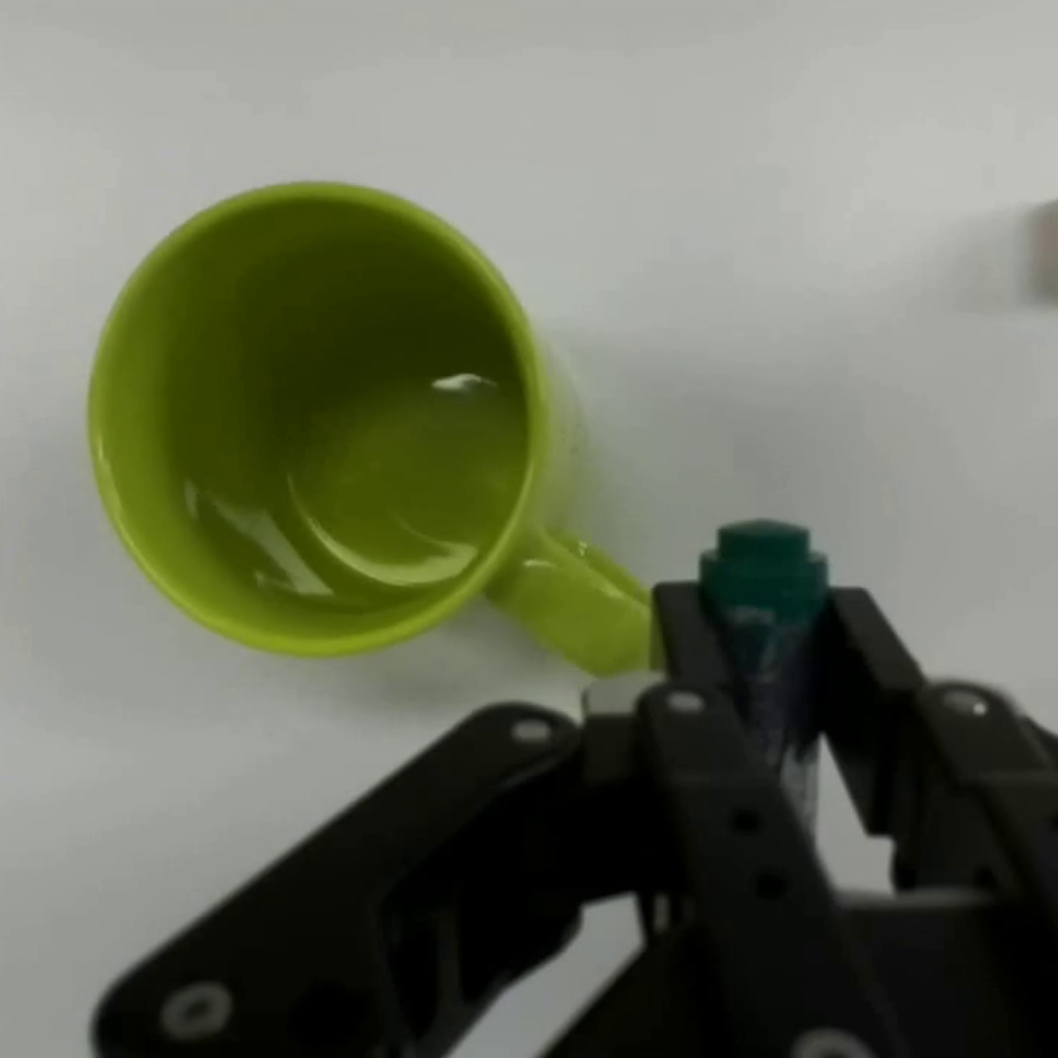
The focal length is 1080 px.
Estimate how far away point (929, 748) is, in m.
0.120
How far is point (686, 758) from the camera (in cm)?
11.4
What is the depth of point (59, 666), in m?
0.299
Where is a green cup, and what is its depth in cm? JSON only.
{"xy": [337, 423], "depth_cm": 28.3}
